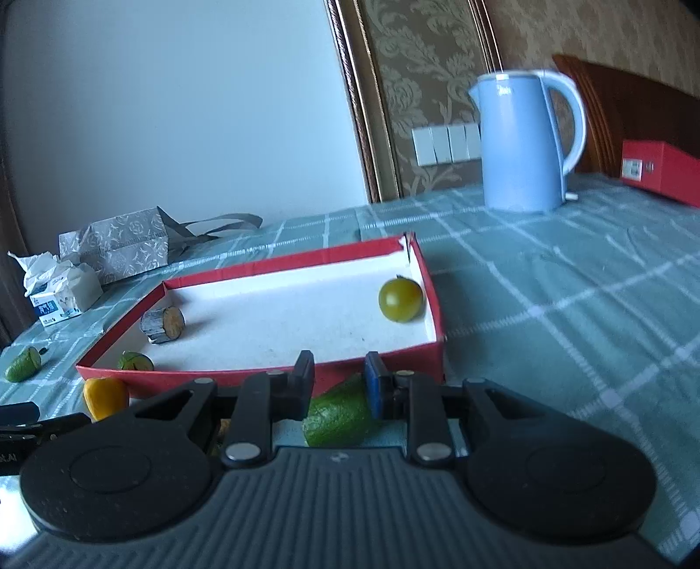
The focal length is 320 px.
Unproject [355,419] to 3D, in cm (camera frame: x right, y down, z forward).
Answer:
(0.8, 5.9, 12.9)

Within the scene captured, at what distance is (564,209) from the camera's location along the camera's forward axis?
17.06 inches

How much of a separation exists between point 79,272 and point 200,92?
0.526m

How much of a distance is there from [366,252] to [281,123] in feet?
1.746

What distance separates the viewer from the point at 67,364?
0.297 meters

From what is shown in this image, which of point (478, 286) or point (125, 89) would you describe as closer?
point (478, 286)

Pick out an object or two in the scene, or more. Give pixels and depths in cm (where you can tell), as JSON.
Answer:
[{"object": "red-walled white tray", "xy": [245, 371]}, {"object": "green tomato", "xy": [400, 300], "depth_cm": 24.5}]

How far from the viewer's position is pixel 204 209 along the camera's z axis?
0.798m

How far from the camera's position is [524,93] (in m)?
0.388

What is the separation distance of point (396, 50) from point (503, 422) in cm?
79.6

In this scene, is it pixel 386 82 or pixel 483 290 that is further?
pixel 386 82

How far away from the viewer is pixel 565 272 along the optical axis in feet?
0.877

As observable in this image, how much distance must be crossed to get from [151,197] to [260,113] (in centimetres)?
38.1

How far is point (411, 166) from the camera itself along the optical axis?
28.51 inches

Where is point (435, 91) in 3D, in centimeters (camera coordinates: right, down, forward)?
(23.1, -44.3, 65.7)

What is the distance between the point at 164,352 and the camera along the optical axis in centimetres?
28.6

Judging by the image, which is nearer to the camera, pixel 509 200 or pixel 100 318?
pixel 100 318

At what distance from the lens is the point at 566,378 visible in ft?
0.528
